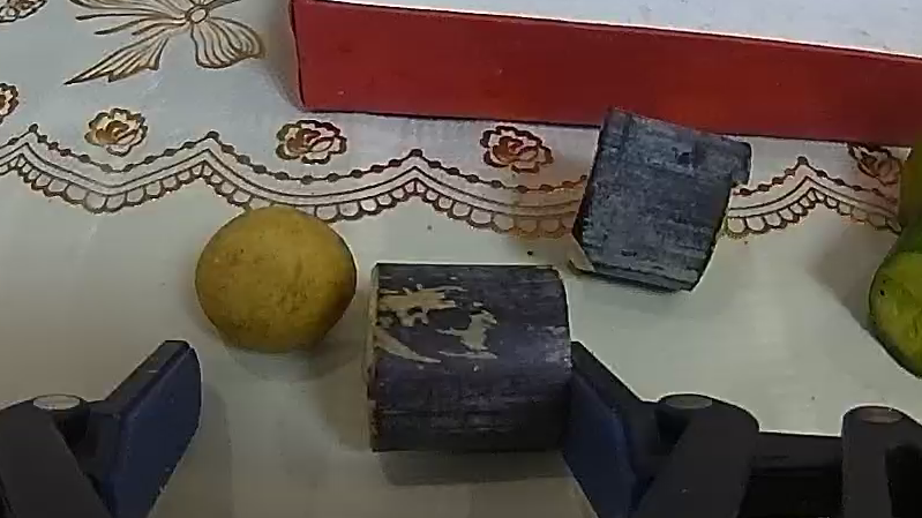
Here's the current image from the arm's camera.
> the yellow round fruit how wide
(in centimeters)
About 3.1 centimeters
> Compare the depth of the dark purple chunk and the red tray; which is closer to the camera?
The dark purple chunk
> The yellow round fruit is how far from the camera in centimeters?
About 16.2 centimeters
